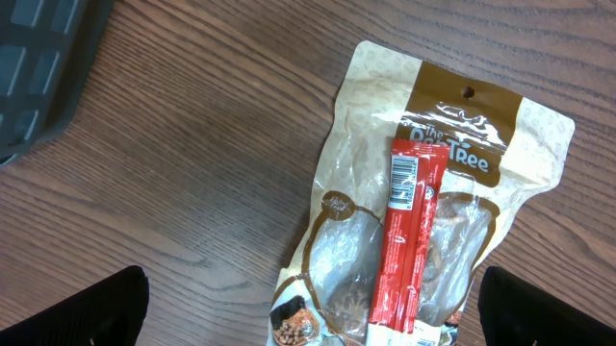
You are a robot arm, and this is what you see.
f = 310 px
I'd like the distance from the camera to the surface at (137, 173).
~23.3cm

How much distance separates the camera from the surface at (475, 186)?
~19.2cm

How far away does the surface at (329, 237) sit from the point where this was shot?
~22.2cm

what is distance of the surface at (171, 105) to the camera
~22.0cm

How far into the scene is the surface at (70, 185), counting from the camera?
~23.8cm

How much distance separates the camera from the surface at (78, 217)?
~24.4cm

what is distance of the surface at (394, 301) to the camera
~20.3cm

